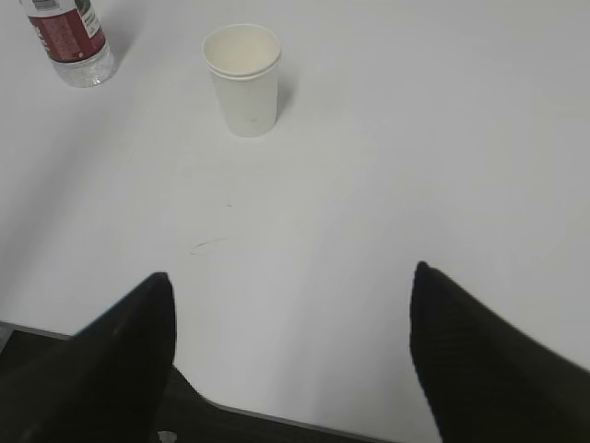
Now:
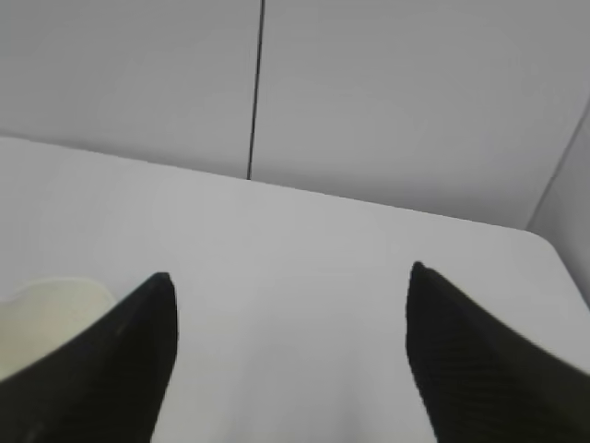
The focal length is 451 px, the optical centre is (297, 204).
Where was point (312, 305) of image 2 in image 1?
[401, 59]
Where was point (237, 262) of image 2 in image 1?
[339, 33]
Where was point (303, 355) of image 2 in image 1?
[395, 89]
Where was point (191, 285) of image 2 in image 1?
[307, 50]
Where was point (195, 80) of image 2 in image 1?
out of view
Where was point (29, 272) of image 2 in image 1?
[193, 45]
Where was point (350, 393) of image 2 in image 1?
[429, 109]
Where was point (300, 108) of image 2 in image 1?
out of view
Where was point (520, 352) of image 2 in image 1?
on the gripper
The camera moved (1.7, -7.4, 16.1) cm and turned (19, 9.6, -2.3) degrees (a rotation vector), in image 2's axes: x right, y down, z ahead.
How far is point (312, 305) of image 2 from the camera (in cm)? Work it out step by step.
In image 1: (401, 59)
Lens distortion: small
Corrected for the turn = (401, 59) rotated by (-19, -9.6, 2.3) degrees = (323, 218)
Shift in y = 218 - 305 = -87 px
Pixels from centre = 218 - 204 = 14 px
Depth = (focal length * move down - pixels from centre * move ahead) / shift = (451 * (-7.4) - 14 * 16.1) / (-87) = (-3337.4 - 225.4) / (-87) = -3562.8 / (-87) = 41.0 cm
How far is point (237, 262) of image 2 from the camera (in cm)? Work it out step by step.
In image 1: (339, 33)
Lens distortion: small
Corrected for the turn = (339, 33) rotated by (-19, -9.6, 2.3) degrees = (266, 191)
Shift in y = 191 - 262 = -71 px
Pixels from centre = 191 - 204 = -13 px
Depth = (focal length * move down - pixels from centre * move ahead) / shift = (451 * (-7.4) - (-13) * 16.1) / (-71) = (-3337.4 - (-209.3)) / (-71) = -3128.1 / (-71) = 44.1 cm
